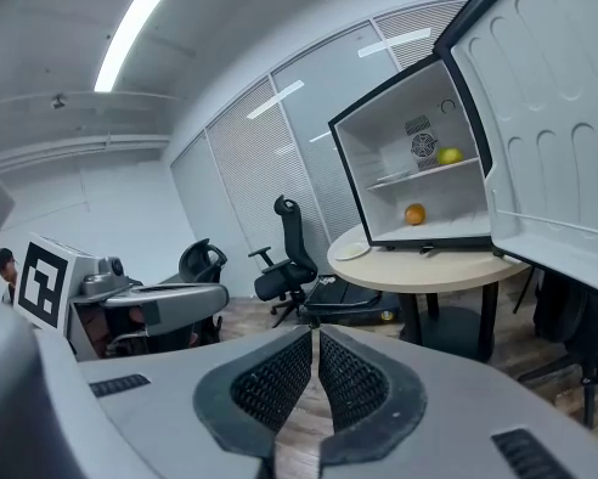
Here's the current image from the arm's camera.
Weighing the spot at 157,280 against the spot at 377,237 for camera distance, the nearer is the spot at 377,237.
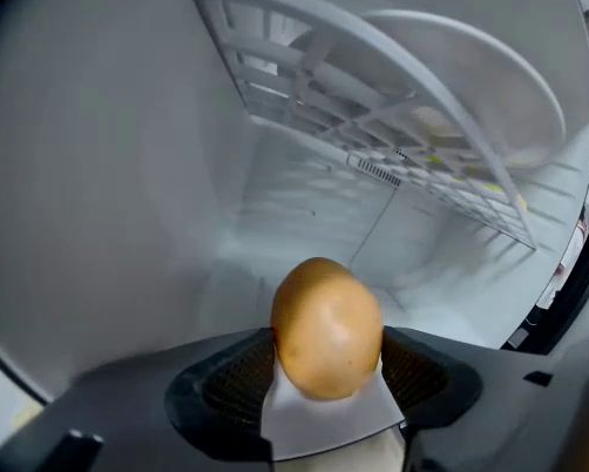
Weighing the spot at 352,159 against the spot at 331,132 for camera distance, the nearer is the spot at 331,132.
